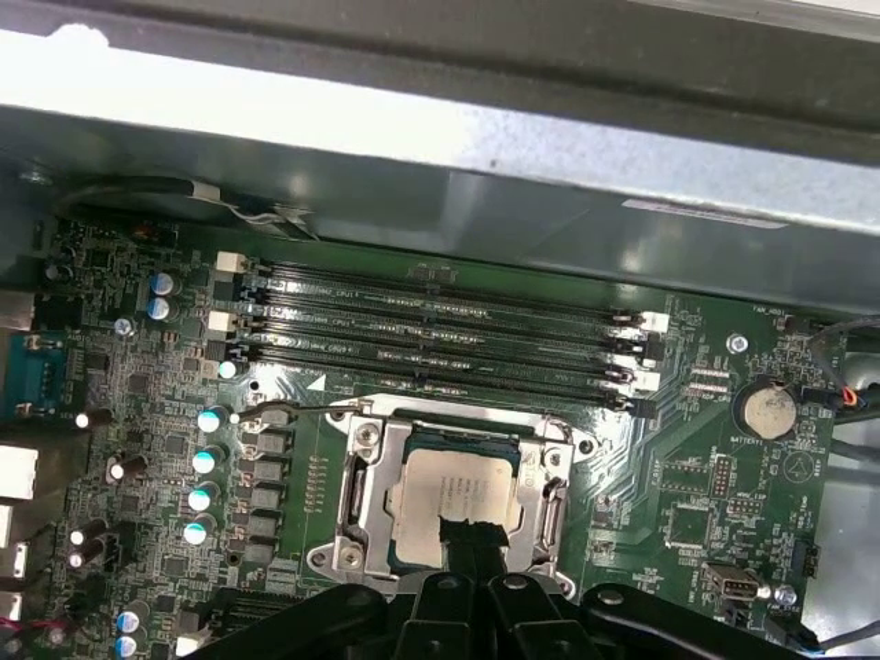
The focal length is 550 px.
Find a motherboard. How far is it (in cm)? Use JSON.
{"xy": [289, 404], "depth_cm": 20.3}
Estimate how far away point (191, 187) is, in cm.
15.3
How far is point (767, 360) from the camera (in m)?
0.210
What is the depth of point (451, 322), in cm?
20.4
